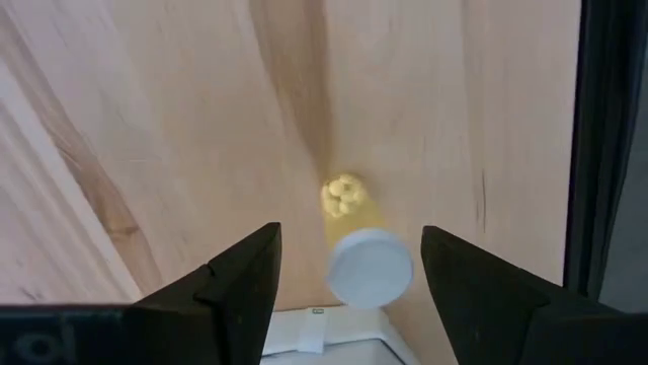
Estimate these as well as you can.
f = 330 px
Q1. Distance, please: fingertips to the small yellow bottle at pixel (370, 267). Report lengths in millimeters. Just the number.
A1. 12

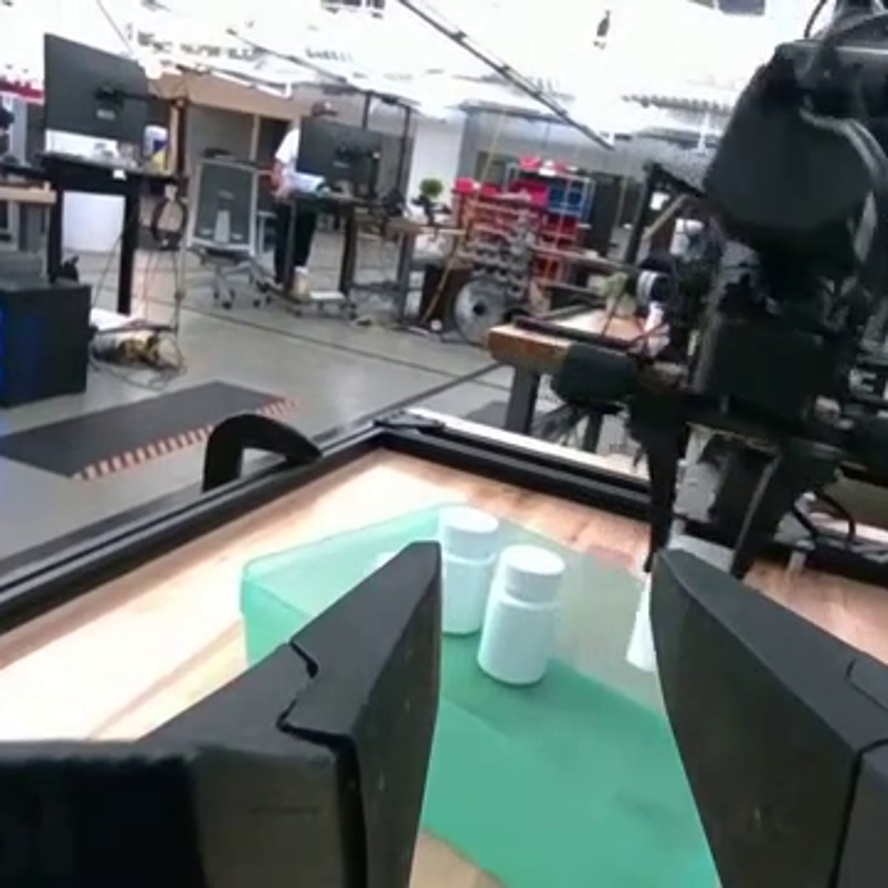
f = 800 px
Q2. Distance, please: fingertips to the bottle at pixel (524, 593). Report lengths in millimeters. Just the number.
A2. 346

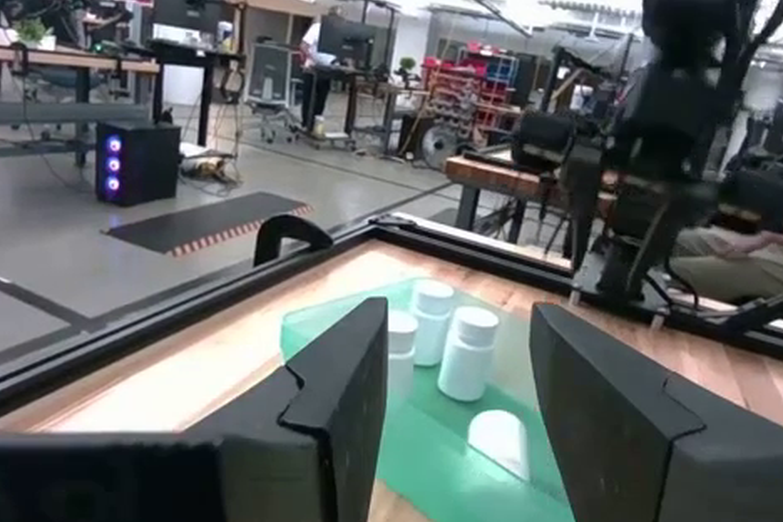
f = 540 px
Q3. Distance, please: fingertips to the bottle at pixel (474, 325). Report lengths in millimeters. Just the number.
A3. 345

